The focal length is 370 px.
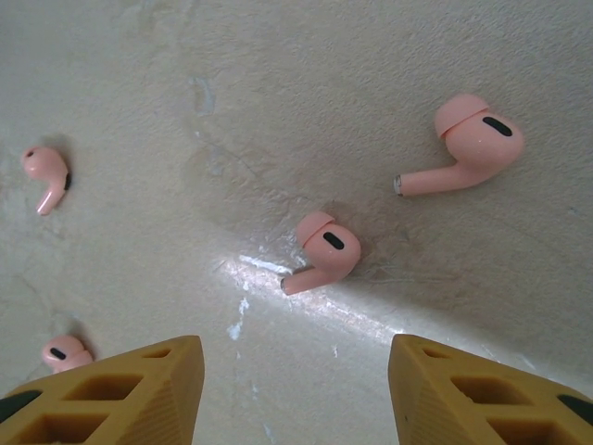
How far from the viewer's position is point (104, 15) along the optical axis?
0.459 feet

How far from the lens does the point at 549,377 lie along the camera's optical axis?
10.2 cm

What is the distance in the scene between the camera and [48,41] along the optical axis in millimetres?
154

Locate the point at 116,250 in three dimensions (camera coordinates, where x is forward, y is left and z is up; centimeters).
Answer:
(16.1, 7.9, -1.3)

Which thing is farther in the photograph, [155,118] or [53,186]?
[53,186]

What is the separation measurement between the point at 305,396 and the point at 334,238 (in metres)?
0.07

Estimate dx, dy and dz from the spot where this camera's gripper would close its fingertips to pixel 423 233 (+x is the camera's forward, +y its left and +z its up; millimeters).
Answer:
(14, -38, 30)

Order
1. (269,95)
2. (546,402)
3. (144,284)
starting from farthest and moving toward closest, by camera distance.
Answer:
(144,284) → (269,95) → (546,402)

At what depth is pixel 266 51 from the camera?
0.384 ft

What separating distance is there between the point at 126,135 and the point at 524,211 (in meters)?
0.14

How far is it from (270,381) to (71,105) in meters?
0.14

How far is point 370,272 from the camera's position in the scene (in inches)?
4.59

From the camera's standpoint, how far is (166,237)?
0.15 metres

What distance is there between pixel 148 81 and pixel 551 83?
0.13 m

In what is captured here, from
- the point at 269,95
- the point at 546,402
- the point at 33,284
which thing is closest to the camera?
the point at 546,402

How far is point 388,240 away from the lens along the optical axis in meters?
0.11

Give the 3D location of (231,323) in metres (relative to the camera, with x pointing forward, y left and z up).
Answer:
(0.142, 0.025, -0.040)

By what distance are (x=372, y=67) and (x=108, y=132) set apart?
109 mm

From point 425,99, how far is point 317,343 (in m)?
0.09

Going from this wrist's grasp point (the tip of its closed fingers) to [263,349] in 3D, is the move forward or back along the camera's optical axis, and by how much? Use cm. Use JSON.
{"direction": "forward", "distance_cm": 4.5}

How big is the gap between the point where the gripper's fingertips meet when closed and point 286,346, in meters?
0.04

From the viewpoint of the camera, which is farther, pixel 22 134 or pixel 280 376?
pixel 22 134

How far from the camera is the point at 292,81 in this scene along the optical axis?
0.12 meters

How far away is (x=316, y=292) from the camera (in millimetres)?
126

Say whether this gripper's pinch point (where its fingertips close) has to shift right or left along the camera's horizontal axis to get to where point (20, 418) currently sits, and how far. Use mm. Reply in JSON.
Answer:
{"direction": "left", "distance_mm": 44}

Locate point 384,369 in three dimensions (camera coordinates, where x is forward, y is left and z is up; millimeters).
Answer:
(121, -30, -50)
